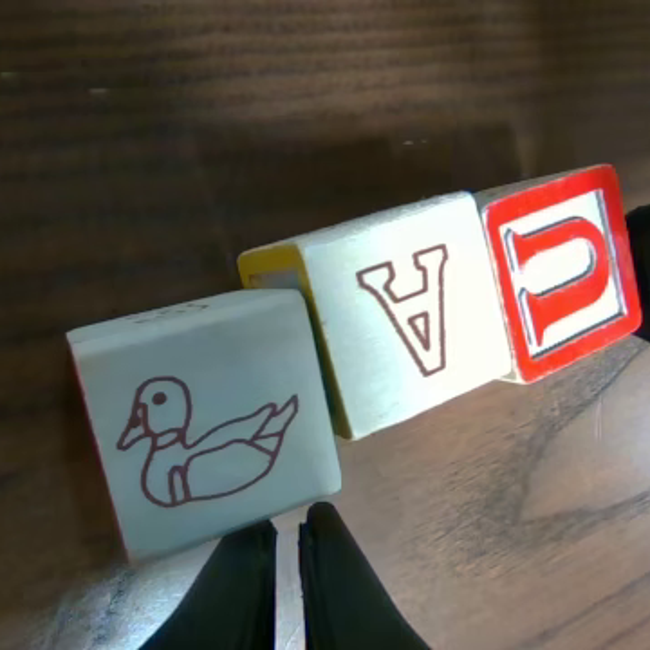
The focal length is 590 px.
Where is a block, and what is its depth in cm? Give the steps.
Position in the image: (197, 369)
Edge pixels: (98, 447), (323, 389)
Span in pixels = √((323 - 98)² + (447 - 389)²) = 232 px
True span ≈ 2.9 cm
Distance from the camera = focal length × true span / span in pixels = 590 × 2.9 / 232 = 7.4 cm
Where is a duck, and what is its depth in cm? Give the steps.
Position in the image: (201, 466)
Edge pixels: (121, 434), (276, 457)
Span in pixels = √((276 - 121)² + (457 - 434)²) = 157 px
True span ≈ 2.0 cm
Distance from the camera = focal length × true span / span in pixels = 590 × 2.0 / 157 = 7.5 cm
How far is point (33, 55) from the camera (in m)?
0.092
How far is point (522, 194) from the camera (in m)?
0.090
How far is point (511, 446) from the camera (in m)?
0.133
